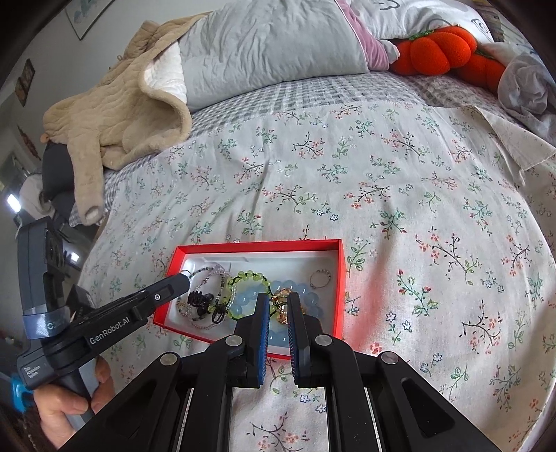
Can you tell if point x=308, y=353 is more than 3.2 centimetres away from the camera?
yep
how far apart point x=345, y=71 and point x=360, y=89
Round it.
17 centimetres
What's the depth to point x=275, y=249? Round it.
19 centimetres
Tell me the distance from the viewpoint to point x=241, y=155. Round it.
37 centimetres
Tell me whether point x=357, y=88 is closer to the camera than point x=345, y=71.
yep
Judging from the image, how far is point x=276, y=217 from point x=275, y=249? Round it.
9 centimetres
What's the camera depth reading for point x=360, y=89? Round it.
36 centimetres
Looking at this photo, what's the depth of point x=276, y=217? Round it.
27 centimetres
